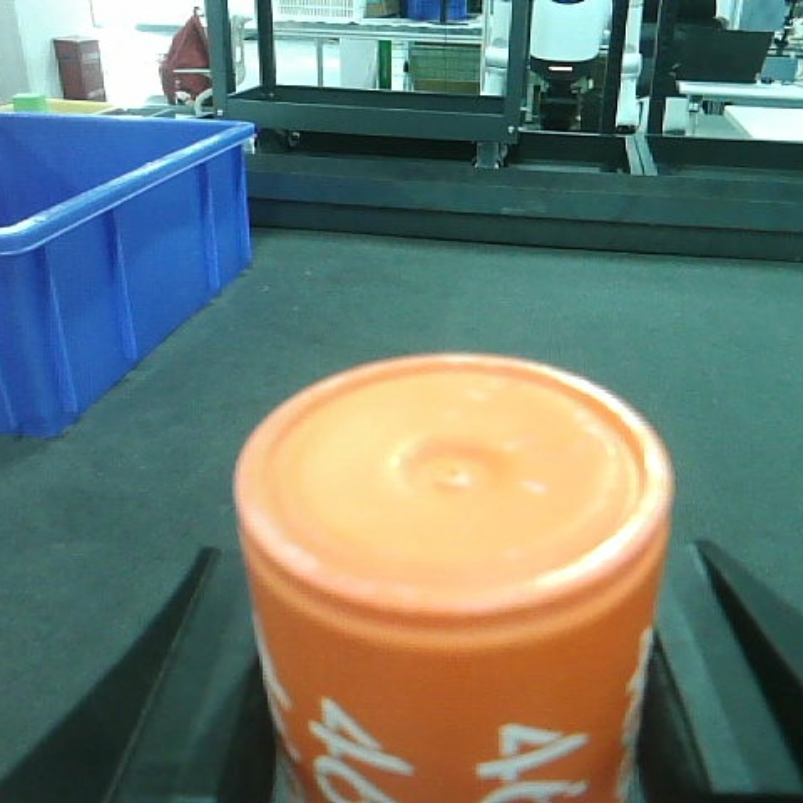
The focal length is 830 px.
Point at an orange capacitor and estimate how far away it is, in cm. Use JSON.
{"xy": [455, 552], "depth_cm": 7.9}
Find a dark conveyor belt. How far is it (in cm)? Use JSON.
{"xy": [713, 402], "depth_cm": 74.3}
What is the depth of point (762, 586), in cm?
9.9
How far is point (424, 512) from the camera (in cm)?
8.3
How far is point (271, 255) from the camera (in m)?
1.079
